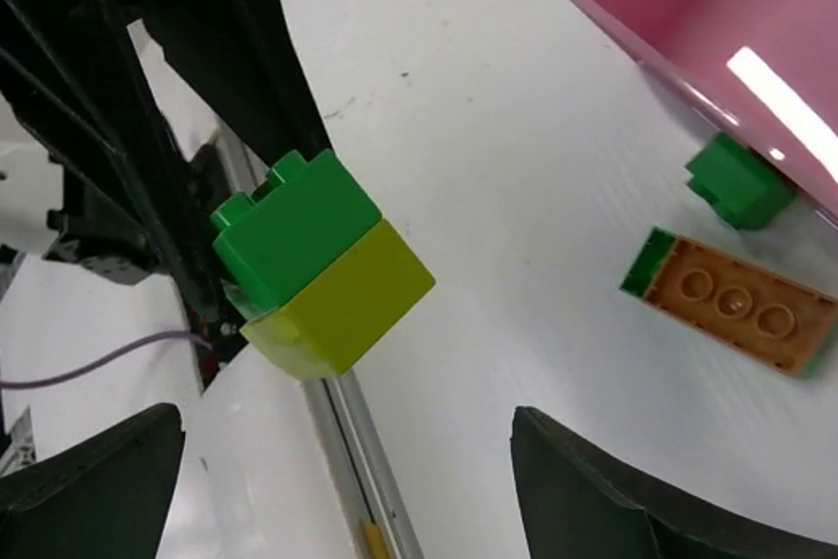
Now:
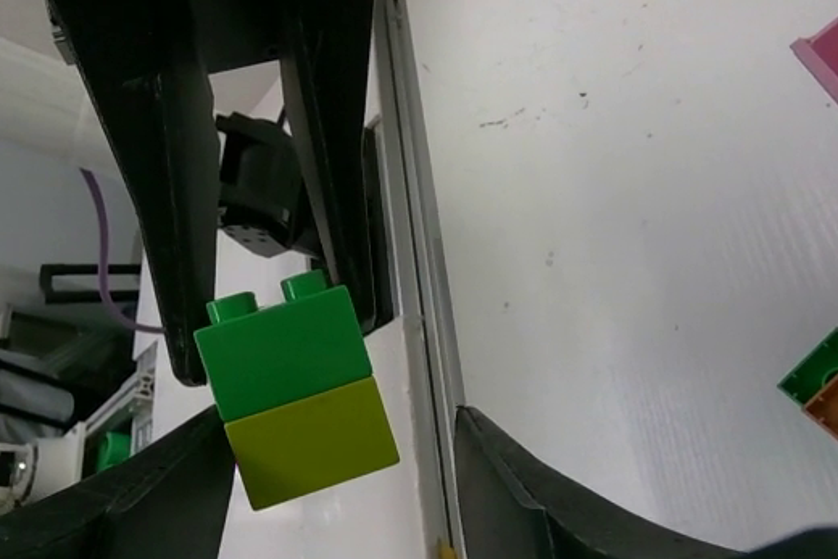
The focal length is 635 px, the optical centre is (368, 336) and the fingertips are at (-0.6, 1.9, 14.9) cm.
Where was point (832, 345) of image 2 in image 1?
[653, 242]
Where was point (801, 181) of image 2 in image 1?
[600, 112]
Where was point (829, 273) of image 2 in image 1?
[638, 185]
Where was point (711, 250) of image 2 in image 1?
[542, 187]
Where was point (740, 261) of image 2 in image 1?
[567, 191]
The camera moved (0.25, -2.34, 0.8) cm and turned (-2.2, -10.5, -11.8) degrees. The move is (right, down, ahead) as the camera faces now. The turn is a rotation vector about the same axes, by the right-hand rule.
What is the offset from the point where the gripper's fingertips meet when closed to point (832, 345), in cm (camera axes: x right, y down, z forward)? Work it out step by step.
Same point in image 1: (653, 242)
Lens distortion: small
Without the rotation = (653, 242) rotated by (2.2, 10.5, 11.8) degrees = (827, 286)
Parallax in y = 286 - 345 = -59 px
Pixels from centre = 286 - 336 = -50 px
Depth = (focal length * move down - pixels from centre * move ahead) / parallax = (635 * (-2.34) - (-50) * 0.8) / (-59) = (-1485.9 - (-40)) / (-59) = -1445.9 / (-59) = 24.5 cm
Right of the camera ≈ 18.1 cm
Down from the camera ≈ 0.3 cm
From the fingertips = (right, down, depth) - fingertips = (18.1, 0.3, 24.5) - (-0.6, 1.9, 14.9) = (18.7, -1.6, 9.6) cm
Between the fingers? no
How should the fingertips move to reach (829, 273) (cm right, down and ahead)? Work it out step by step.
Same point in image 1: (638, 185)
Lens distortion: small
Without the rotation = (638, 185) rotated by (2.2, 10.5, 11.8) degrees = (824, 220)
Parallax in y = 220 - 273 = -53 px
Pixels from centre = 220 - 336 = -116 px
Depth = (focal length * move down - pixels from centre * move ahead) / parallax = (635 * (-2.34) - (-116) * 0.8) / (-53) = (-1485.9 - (-92.8)) / (-53) = -1393.1 / (-53) = 26.3 cm
Right of the camera ≈ 19.3 cm
Down from the camera ≈ -2.7 cm
From the fingertips = (right, down, depth) - fingertips = (19.3, -2.7, 26.3) - (-0.6, 1.9, 14.9) = (19.9, -4.6, 11.4) cm
Between the fingers? no
